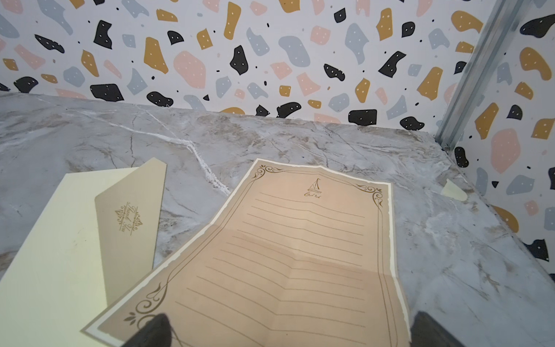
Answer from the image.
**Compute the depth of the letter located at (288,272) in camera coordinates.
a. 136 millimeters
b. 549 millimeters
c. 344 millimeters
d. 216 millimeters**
d.

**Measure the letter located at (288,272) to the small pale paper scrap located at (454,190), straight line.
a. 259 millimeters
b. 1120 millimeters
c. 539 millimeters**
a.

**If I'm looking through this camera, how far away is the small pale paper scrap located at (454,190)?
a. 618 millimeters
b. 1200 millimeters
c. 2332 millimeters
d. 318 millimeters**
d.

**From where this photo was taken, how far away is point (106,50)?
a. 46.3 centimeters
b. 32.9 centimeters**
a.

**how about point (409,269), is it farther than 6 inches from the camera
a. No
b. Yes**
b.

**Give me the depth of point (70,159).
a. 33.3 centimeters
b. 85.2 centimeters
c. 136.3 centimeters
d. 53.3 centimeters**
a.

